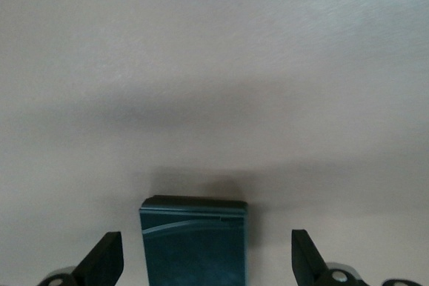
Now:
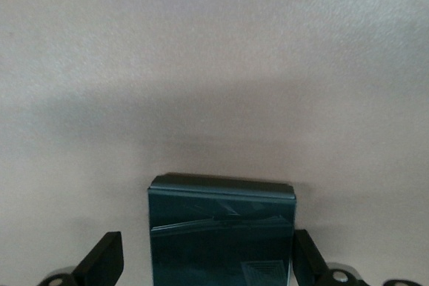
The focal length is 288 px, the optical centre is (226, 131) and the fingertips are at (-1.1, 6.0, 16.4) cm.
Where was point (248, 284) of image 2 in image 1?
[219, 279]
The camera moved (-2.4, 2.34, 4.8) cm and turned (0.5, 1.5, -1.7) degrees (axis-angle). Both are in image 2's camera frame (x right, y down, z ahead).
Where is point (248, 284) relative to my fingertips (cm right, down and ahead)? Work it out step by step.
In image 1: (219, 279)
Lens distortion: small
Without the rotation = (219, 279) rotated by (-0.5, -1.5, 1.7) degrees = (207, 282)
Disparity in x = 207 − 248 = -41 px
Pixels from centre = 207 − 226 = -19 px
Depth = (focal length × move right − pixels from centre × move ahead) ÷ disparity = (288 × (-2.4) − (-19) × 4.8) ÷ (-41) = (-691.2 − (-91.2)) ÷ (-41) = -600 ÷ (-41) = 14.6 cm
Right of the camera = (x − centre x) × depth ÷ focal length = (248 − 226) × 14.6 ÷ 288 = 1.1 cm
Down from the camera = (y − centre y) × depth ÷ focal length = (284 − 131) × 14.6 ÷ 288 = 7.8 cm
Offset = (right, down, depth) − fingertips = (1.1, 7.8, 14.6) − (-1.1, 6.0, 16.4) = (2.2, 1.8, -1.8) cm
Is that point where the fingertips would close? maybe
